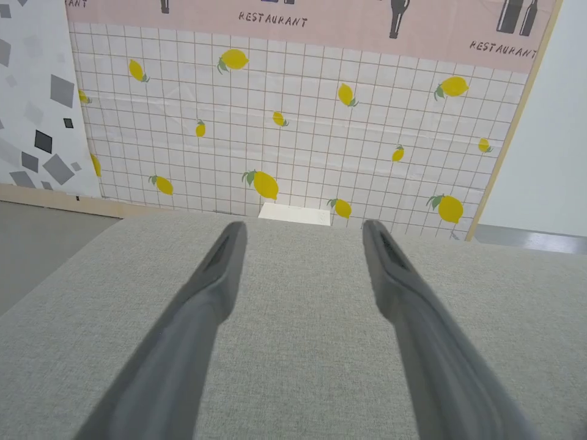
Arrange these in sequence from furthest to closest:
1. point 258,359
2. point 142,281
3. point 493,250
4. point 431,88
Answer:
point 431,88
point 493,250
point 142,281
point 258,359

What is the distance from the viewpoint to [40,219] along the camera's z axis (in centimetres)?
101.4

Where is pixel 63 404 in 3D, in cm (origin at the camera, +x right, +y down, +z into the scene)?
(-16.0, 12.9, 20.3)

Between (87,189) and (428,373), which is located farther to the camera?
(87,189)

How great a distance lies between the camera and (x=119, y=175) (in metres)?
0.968

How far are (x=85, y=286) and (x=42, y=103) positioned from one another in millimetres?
883

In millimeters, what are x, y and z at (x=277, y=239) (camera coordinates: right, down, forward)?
(-22, 26, 400)

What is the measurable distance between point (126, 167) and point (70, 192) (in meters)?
0.261

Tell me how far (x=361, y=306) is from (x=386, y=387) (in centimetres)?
8.1

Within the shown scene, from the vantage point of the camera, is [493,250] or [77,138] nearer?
[493,250]

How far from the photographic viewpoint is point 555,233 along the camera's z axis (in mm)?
1133

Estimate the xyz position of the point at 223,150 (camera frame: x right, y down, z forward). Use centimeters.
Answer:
(-21.3, -21.4, 89.6)

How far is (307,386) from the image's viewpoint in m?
0.224

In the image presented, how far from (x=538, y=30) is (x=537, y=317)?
0.772 meters

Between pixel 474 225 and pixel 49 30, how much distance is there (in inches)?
53.68

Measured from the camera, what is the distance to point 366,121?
82.5 centimetres

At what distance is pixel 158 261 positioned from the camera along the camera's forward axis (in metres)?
0.347

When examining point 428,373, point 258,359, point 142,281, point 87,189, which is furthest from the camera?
point 87,189

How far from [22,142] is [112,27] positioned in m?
0.511

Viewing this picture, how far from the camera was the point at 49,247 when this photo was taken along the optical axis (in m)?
0.902

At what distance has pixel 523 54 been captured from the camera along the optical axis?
0.718 m

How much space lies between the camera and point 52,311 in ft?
0.915

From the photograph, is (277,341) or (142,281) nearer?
(277,341)
